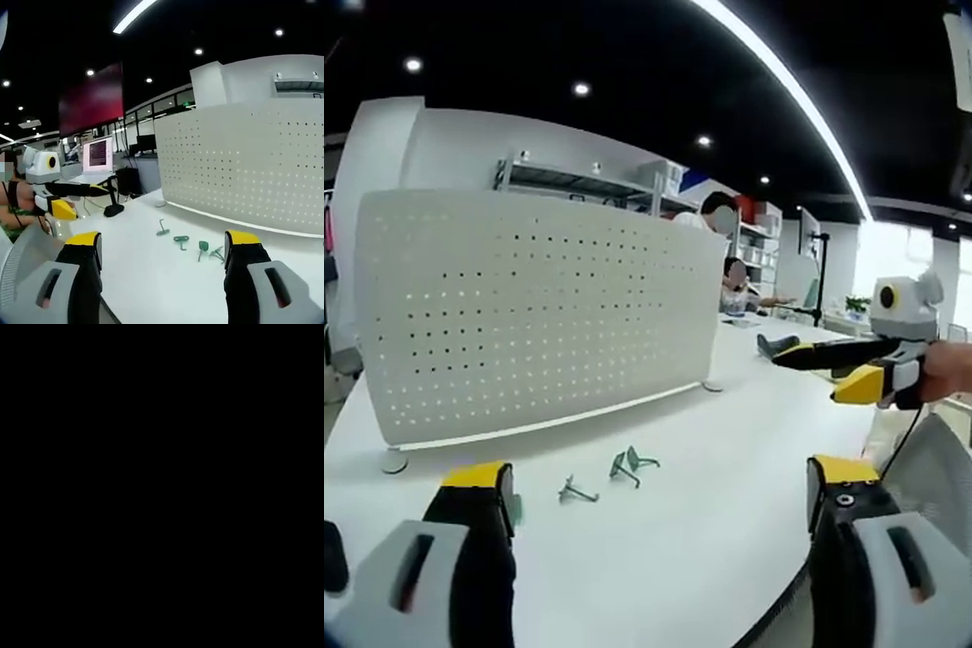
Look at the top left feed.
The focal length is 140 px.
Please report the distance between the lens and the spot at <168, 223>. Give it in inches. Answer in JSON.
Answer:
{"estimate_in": 18.4}
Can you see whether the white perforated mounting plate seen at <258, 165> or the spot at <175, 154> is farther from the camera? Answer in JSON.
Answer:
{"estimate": "spot at <175, 154>"}
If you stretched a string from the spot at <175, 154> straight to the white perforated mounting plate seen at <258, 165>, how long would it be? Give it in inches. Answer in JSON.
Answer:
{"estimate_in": 11.9}
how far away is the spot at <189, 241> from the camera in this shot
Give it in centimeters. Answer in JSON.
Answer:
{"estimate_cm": 35.5}
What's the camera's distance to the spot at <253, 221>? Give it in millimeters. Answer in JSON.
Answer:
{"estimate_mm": 345}
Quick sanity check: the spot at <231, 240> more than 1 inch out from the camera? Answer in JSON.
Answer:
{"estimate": true}
